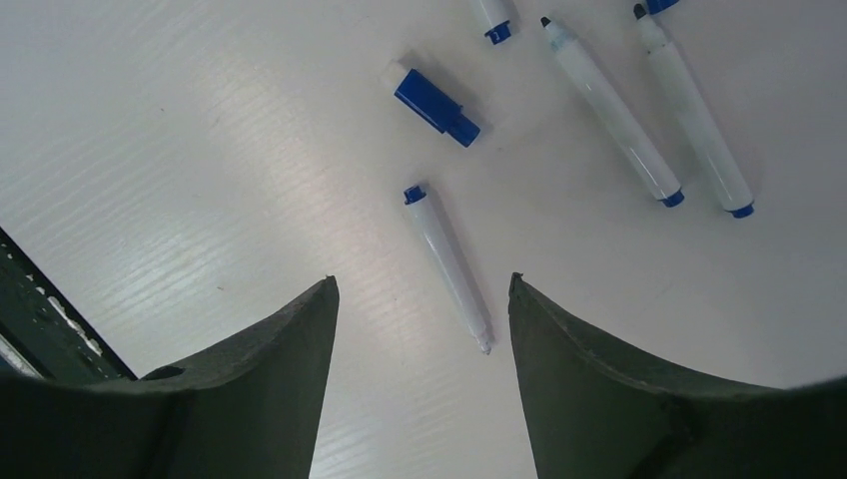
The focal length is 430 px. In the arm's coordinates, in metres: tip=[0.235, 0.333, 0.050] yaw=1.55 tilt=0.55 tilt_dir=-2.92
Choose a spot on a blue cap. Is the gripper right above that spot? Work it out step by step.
Blue cap: at (498, 34)
Going straight down, the gripper lands at: (436, 247)
Error right in the picture ≈ 0.021 m
Error up in the picture ≈ 0.082 m
Picture right, in the arm's axes = (cos(yaw), sin(yaw)) = (cos(1.55), sin(1.55)) = (0.021, 1.000)
Picture up, in the arm's axes = (-sin(yaw), cos(yaw)) = (-1.000, 0.021)
Move = error right × picture right + error up × picture up = 0.021 × (0.021, 1.000) + 0.082 × (-1.000, 0.021) = (-0.082, 0.023) m
Goal = tip + move = (0.235, 0.333) + (-0.082, 0.023) = (0.153, 0.356) m
Length of the move = √((-0.082)² + 0.023²) = 0.085 m
Lined up (within 0.02 m)? 0.085 ≥ 0.02, so no
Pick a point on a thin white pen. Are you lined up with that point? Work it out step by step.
Thin white pen: at (430, 225)
Going straight down, the gripper lands at: (436, 247)
Error right in the picture ≈ -0.002 m
Error up in the picture ≈ 0.010 m
Picture right, in the arm's axes = (cos(yaw), sin(yaw)) = (cos(1.55), sin(1.55)) = (0.021, 1.000)
Picture up, in the arm's axes = (-sin(yaw), cos(yaw)) = (-1.000, 0.021)
Move = error right × picture right + error up × picture up = -0.002 × (0.021, 1.000) + 0.010 × (-1.000, 0.021) = (-0.010, -0.002) m
Goal = tip + move = (0.235, 0.333) + (-0.010, -0.002) = (0.225, 0.331) m
Length of the move = √((-0.010)² + (-0.002)²) = 0.010 m
Lined up (within 0.02 m)? 0.010 < 0.02, so yes
